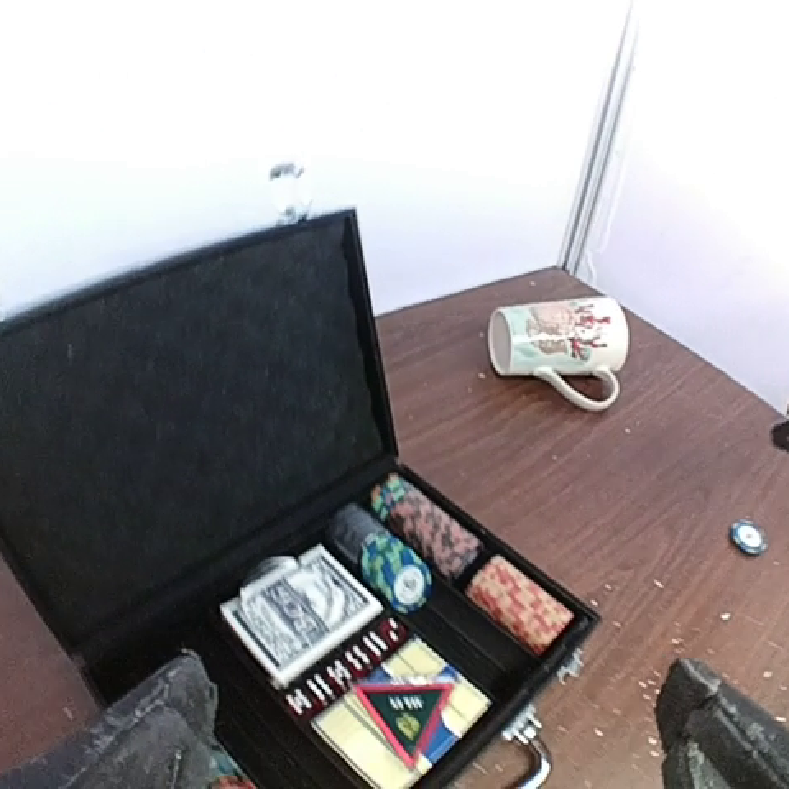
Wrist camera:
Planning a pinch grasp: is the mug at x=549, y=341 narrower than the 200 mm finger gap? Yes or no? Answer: Yes
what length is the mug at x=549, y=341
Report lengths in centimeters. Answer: around 15.5 cm
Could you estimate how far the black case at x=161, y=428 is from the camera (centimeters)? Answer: Looks like 31.2 cm.
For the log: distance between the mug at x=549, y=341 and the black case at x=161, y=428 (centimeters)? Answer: About 40.1 cm apart.
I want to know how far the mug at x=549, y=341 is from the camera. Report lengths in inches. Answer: It's roughly 22.6 in from the lens.
